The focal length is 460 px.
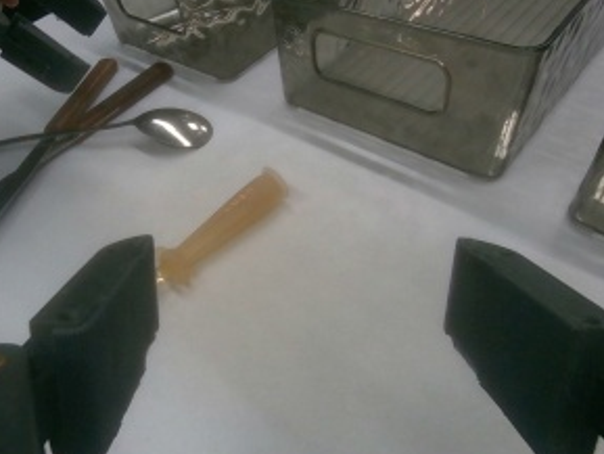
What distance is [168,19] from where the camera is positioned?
0.34 m

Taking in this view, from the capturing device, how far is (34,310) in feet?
0.72

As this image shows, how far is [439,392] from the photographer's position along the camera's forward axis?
0.18m

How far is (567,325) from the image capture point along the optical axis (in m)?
0.07

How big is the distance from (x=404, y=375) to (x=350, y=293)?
0.144 feet

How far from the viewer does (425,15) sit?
0.38 metres

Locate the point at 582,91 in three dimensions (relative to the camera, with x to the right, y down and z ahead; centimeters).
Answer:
(17.2, -8.4, 29.7)

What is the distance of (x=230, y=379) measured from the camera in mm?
191

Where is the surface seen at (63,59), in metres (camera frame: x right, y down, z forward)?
(-0.127, -0.089, 0.232)

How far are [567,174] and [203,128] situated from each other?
21.6cm

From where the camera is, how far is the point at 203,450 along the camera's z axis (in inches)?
6.82

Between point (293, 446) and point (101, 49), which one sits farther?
point (101, 49)

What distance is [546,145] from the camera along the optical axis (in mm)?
269

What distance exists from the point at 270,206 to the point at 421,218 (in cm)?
7.9

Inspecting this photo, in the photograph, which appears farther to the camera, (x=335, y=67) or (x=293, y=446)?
(x=335, y=67)

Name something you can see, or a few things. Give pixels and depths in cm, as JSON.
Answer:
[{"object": "beige plastic spoon", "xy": [222, 229], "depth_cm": 23.7}]

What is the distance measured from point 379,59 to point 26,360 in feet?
0.74

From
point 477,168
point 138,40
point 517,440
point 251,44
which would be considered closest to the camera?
point 517,440
